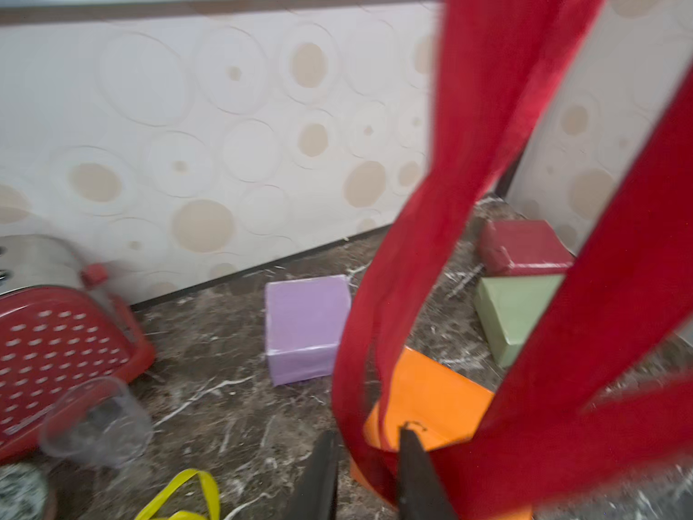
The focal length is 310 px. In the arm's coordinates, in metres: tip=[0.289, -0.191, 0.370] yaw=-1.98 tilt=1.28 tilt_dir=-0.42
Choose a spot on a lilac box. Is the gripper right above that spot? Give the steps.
Lilac box: at (308, 305)
Spot straight below the gripper: (366, 456)
Gap right in the picture ≈ -0.082 m
Gap up in the picture ≈ 0.282 m
Picture right, in the arm's axes = (cos(yaw), sin(yaw)) = (cos(-1.98), sin(-1.98)) = (-0.398, -0.917)
Picture up, in the arm's axes = (-sin(yaw), cos(yaw)) = (0.917, -0.398)
Move = gap right × picture right + gap up × picture up = -0.082 × (-0.398, -0.917) + 0.282 × (0.917, -0.398) = (0.291, -0.037) m
Target = tip + move = (0.289, -0.191) + (0.291, -0.037) = (0.580, -0.228) m
Length of the move = √(0.291² + (-0.037)²) = 0.293 m
Lined up (within 0.02 m)? 0.293 ≥ 0.02, so no
